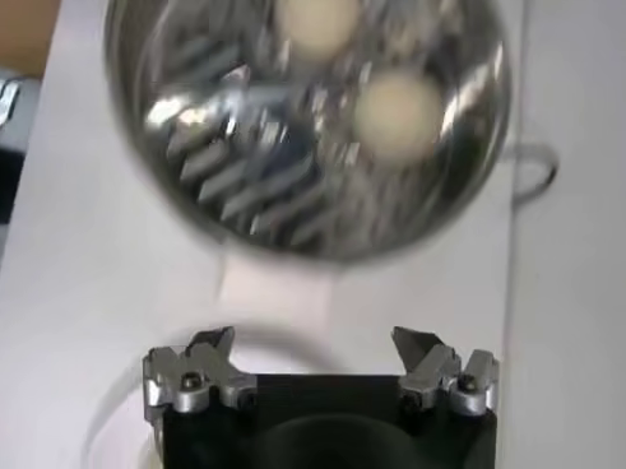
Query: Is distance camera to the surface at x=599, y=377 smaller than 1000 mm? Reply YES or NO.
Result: YES
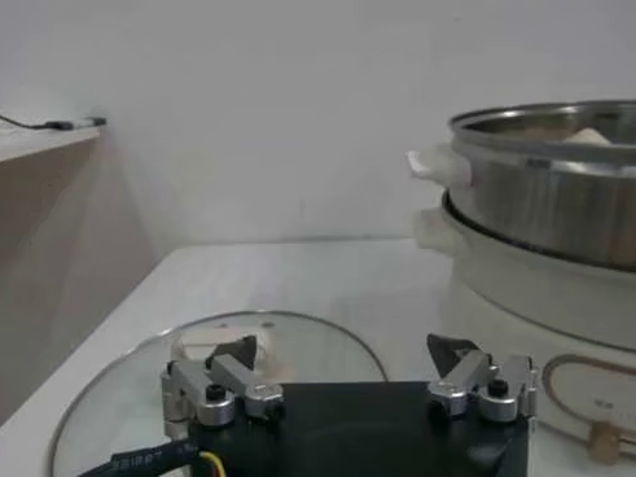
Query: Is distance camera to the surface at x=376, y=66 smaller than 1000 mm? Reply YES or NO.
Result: YES
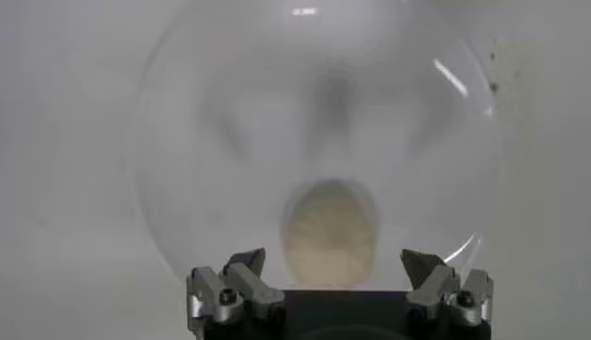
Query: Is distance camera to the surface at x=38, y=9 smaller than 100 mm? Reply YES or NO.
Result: NO
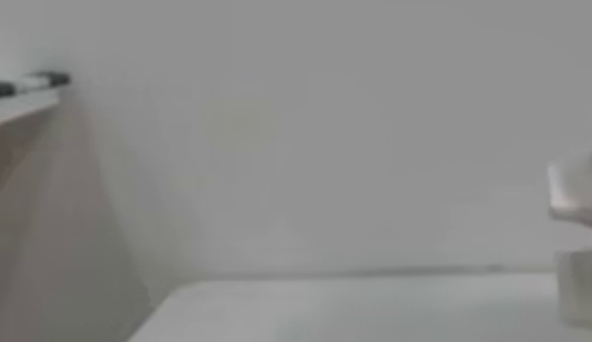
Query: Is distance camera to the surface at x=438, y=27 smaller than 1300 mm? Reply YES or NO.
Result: YES
